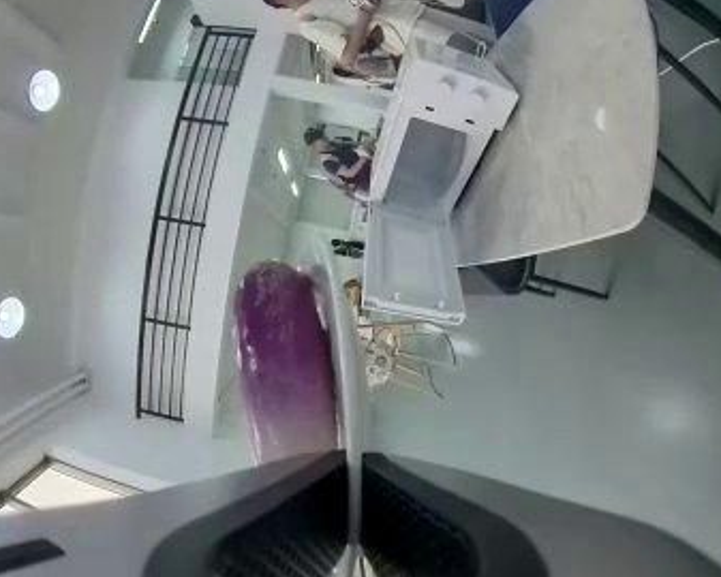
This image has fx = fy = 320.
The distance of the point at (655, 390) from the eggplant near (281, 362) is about 48.3 in.
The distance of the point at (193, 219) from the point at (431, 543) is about 195.8 in.
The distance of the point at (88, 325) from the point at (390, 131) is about 222.3 in.
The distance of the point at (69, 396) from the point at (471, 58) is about 250.5 in.
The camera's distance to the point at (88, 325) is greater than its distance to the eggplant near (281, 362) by 161.7 in.
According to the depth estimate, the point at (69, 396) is 157.6 in from the camera.
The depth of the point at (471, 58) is 28.2 in.
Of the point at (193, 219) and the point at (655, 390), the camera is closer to the point at (655, 390).
